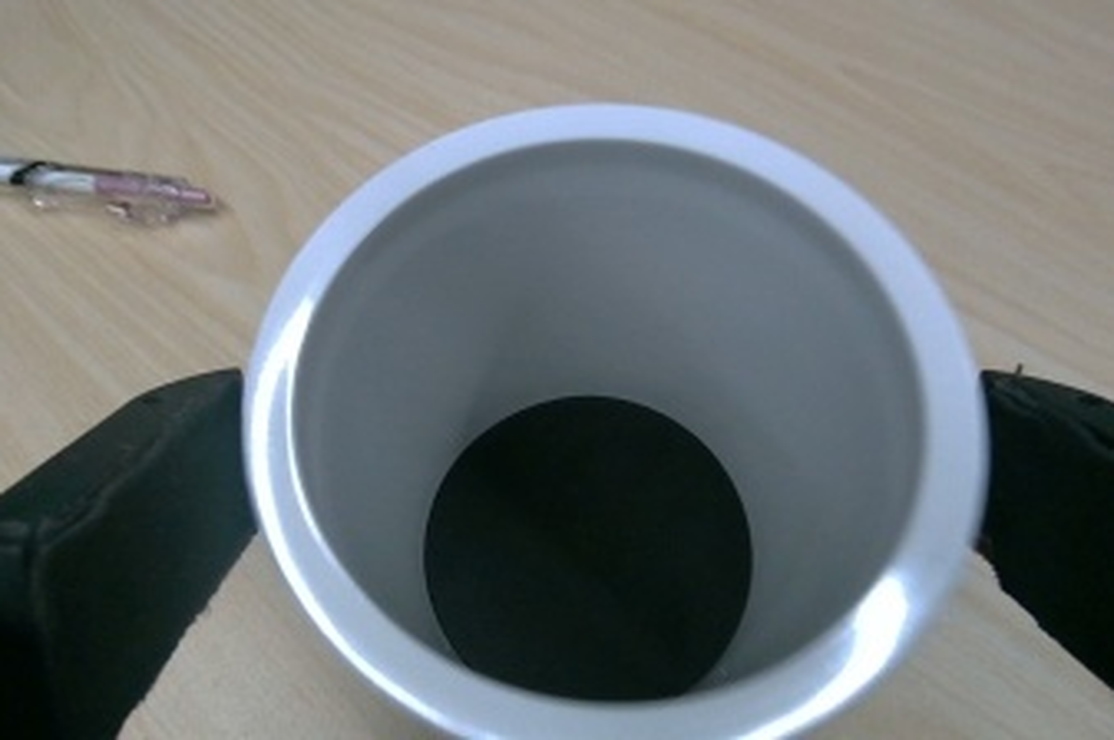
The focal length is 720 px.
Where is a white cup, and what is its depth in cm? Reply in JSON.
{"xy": [599, 252], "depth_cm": 10.6}
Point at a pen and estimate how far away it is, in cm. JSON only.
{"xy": [147, 199], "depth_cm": 22.4}
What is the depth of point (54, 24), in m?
0.277
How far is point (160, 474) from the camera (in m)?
0.067
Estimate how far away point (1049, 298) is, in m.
0.200
